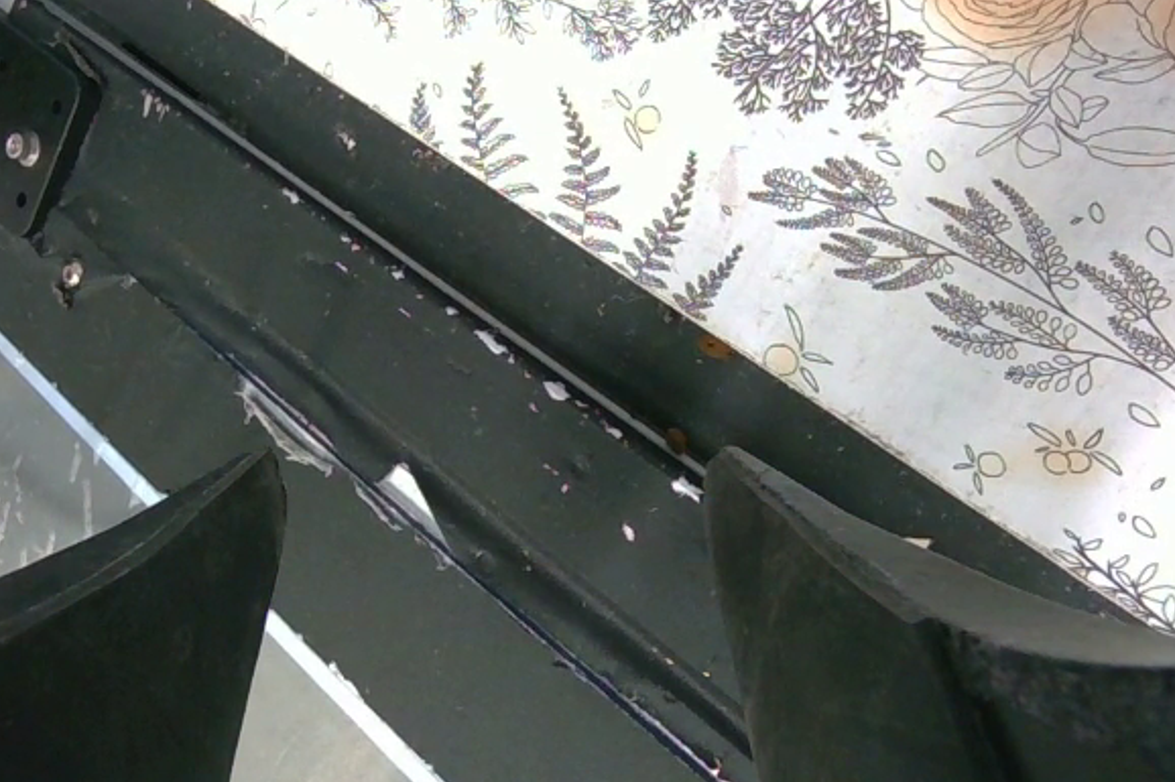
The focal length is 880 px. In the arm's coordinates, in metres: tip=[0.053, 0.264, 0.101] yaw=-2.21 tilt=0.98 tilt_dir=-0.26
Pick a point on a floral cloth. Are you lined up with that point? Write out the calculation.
Floral cloth: pixel (921, 108)
Where the gripper would land, going straight down: (672, 432)
Gap right in the picture ≈ 0.062 m
Gap up in the picture ≈ 0.078 m
Picture right, in the arm's axes = (cos(yaw), sin(yaw)) = (cos(-2.21), sin(-2.21)) = (-0.597, -0.803)
Picture up, in the arm's axes = (-sin(yaw), cos(yaw)) = (0.803, -0.597)
Move = gap right * picture right + gap up * picture up = 0.062 * (-0.597, -0.803) + 0.078 * (0.803, -0.597) = (0.026, -0.096) m
Target = tip + move = (0.053, 0.264) + (0.026, -0.096) = (0.079, 0.168) m
Distance to move = sqrt(0.026^2 + (-0.096)^2) = 0.099 m
Lined up (within 0.02 m)? 0.099 >= 0.02, so no
